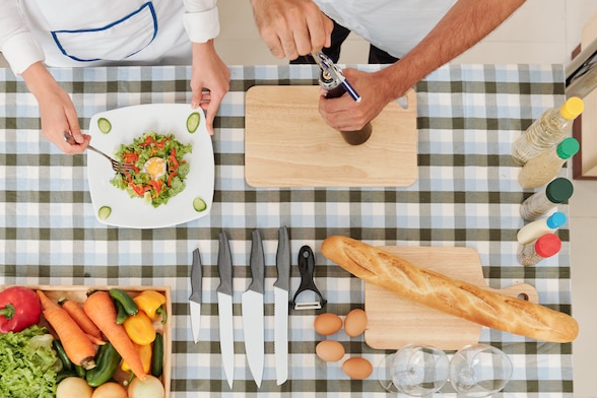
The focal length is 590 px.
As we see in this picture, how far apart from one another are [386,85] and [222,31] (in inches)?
46.3

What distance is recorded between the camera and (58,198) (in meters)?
1.28

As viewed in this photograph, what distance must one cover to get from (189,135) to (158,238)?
0.23 meters

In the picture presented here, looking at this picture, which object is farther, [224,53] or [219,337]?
[224,53]

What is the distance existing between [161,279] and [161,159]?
0.26 metres

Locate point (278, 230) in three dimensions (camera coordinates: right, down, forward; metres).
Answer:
(-0.04, 0.07, 1.27)

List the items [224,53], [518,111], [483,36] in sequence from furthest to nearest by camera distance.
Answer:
[224,53] > [518,111] > [483,36]

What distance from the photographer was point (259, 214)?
128cm

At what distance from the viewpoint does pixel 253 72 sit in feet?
4.22

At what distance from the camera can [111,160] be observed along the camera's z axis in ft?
4.00

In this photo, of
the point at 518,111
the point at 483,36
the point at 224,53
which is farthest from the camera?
the point at 224,53

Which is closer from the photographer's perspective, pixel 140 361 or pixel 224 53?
pixel 140 361

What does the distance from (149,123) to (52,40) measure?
278 millimetres

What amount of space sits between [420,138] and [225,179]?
0.43 meters

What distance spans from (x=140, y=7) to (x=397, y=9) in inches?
21.7

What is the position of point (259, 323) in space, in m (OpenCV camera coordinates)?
(-0.08, 0.26, 1.24)

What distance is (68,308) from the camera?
1.19 metres

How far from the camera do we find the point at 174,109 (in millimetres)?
1266

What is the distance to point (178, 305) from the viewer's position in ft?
4.16

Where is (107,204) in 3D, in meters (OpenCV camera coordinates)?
(-0.41, 0.01, 1.25)

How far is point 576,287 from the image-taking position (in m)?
2.00

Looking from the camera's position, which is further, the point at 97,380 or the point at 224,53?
the point at 224,53

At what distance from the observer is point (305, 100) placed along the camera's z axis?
1.27 metres
